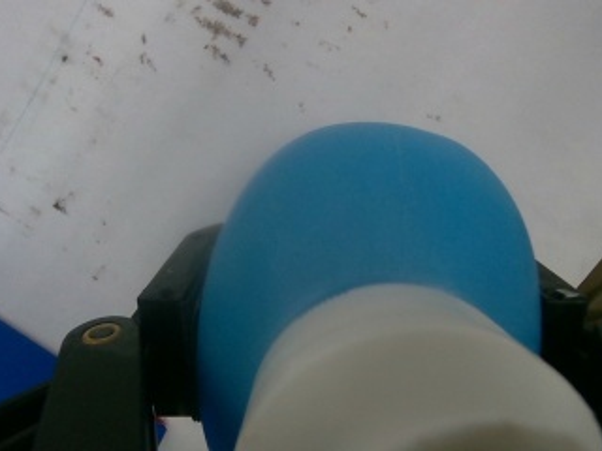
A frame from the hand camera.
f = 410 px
The z-distance from the camera to the surface at (190, 339) is 7.9 cm.
From the surface at (190, 339) to the surface at (522, 194) it is 20.0 cm.
In the real scene, the surface at (495, 96) and the surface at (27, 85) are separated by 24.1 cm, point to point.
